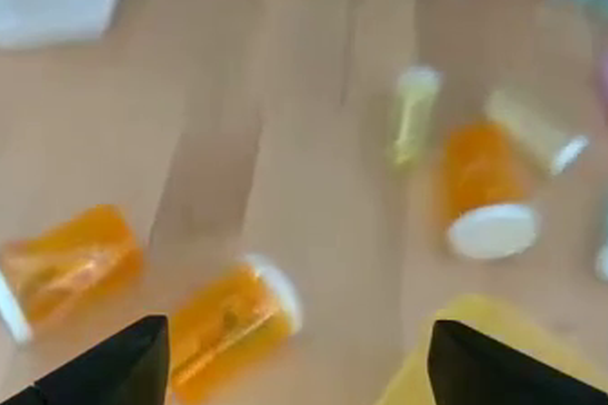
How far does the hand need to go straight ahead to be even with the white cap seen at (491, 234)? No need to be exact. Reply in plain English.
That'd be 20 centimetres.
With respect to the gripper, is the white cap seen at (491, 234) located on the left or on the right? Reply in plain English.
Right, I think.
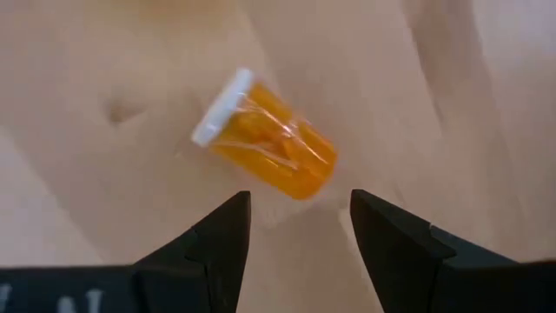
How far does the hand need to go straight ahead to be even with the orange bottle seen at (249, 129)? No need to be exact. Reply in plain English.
That'd be 3 centimetres.
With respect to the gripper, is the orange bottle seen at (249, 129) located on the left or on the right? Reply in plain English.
Left, I think.
